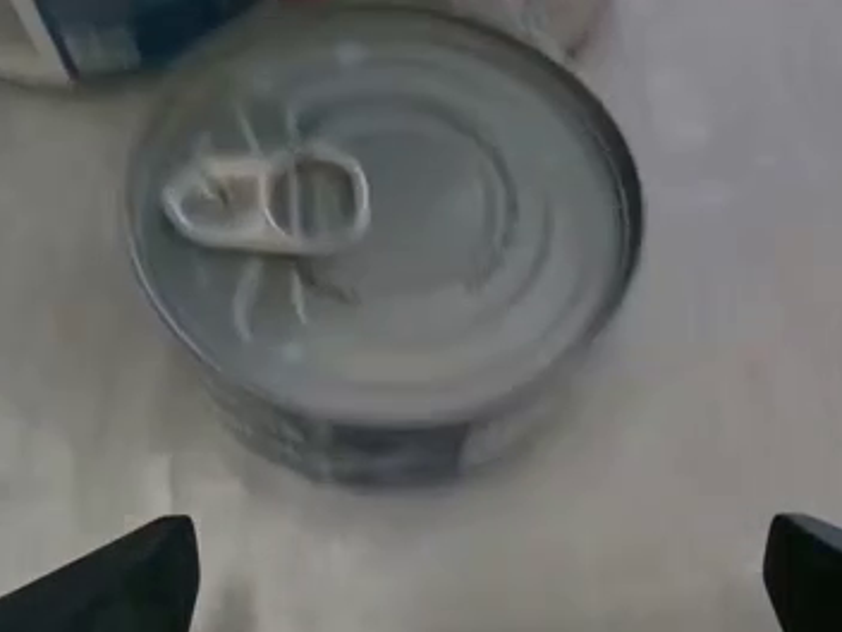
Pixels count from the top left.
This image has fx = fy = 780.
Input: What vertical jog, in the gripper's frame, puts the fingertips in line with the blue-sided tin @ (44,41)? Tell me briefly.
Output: Move 74mm up.
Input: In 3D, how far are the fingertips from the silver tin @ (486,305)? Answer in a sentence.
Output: The distance from the fingertips to the silver tin @ (486,305) is 41mm.
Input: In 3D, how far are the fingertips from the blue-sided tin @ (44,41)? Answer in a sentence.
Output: The distance from the fingertips to the blue-sided tin @ (44,41) is 141mm.
